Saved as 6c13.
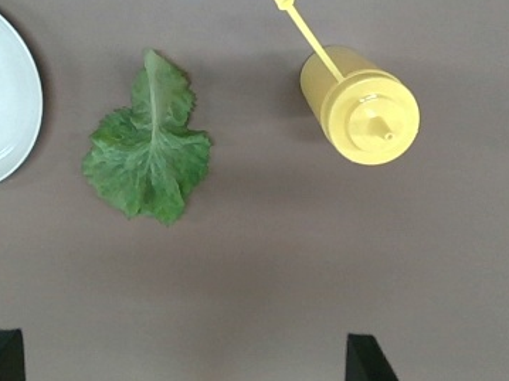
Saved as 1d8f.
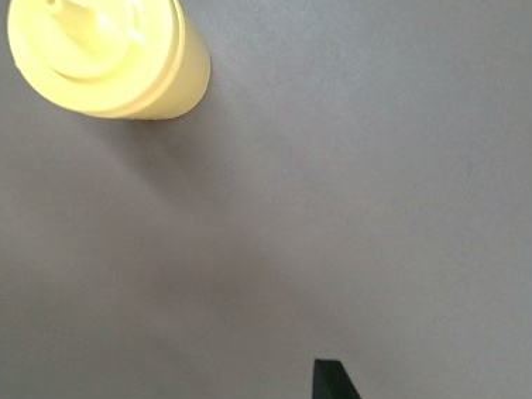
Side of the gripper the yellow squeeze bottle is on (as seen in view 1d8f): left
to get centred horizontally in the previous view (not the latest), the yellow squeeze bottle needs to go left.
